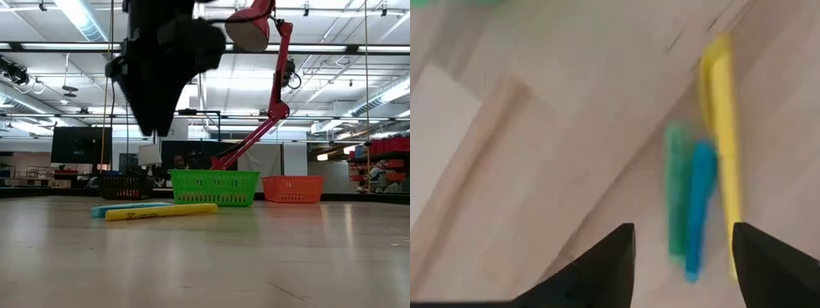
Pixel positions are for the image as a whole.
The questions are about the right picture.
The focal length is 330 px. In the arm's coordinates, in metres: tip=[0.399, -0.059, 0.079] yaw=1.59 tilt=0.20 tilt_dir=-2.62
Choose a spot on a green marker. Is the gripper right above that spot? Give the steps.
Green marker: pixel (675, 196)
Where the gripper would land: (688, 191)
Gap right in the image ≈ -0.008 m
Gap up in the image ≈ -0.004 m
Image right, in the arm's axes = (cos(yaw), sin(yaw)) = (cos(1.59), sin(1.59)) = (-0.019, 1.000)
Image up, in the arm's axes = (-sin(yaw), cos(yaw)) = (-1.000, -0.019)
Move = gap right × image right + gap up × image up = -0.008 × (-0.019, 1.000) + (-0.004) × (-1.000, -0.019) = (0.004, -0.008) m
Goal = tip + move = (0.399, -0.059) + (0.004, -0.008) = (0.403, -0.067) m
Distance to move = √(0.004² + (-0.008)²) = 0.009 m
Lined up (within 0.02 m)? 0.009 < 0.02, so yes
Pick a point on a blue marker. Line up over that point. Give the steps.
Blue marker: pixel (700, 205)
Where the gripper would land: (688, 191)
Gap right in the image ≈ 0.007 m
Gap up in the image ≈ -0.008 m
Image right, in the arm's axes = (cos(yaw), sin(yaw)) = (cos(1.59), sin(1.59)) = (-0.019, 1.000)
Image up, in the arm's axes = (-sin(yaw), cos(yaw)) = (-1.000, -0.019)
Move = gap right × image right + gap up × image up = 0.007 × (-0.019, 1.000) + (-0.008) × (-1.000, -0.019) = (0.008, 0.007) m
Goal = tip + move = (0.399, -0.059) + (0.008, 0.007) = (0.407, -0.052) m
Distance to move = √(0.008² + 0.007²) = 0.011 m
Lined up before moving (within 0.02 m)? 0.011 < 0.02, so yes
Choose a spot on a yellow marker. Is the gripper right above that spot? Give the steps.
Yellow marker: pixel (720, 141)
Where the gripper would land: (688, 191)
Gap right in the image ≈ 0.017 m
Gap up in the image ≈ 0.029 m
Image right, in the arm's axes = (cos(yaw), sin(yaw)) = (cos(1.59), sin(1.59)) = (-0.019, 1.000)
Image up, in the arm's axes = (-sin(yaw), cos(yaw)) = (-1.000, -0.019)
Move = gap right × image right + gap up × image up = 0.017 × (-0.019, 1.000) + 0.029 × (-1.000, -0.019) = (-0.029, 0.016) m
Goal = tip + move = (0.399, -0.059) + (-0.029, 0.016) = (0.370, -0.043) m
Distance to move = √((-0.029)² + 0.016²) = 0.033 m
Lined up (within 0.02 m)? 0.033 ≥ 0.02, so no
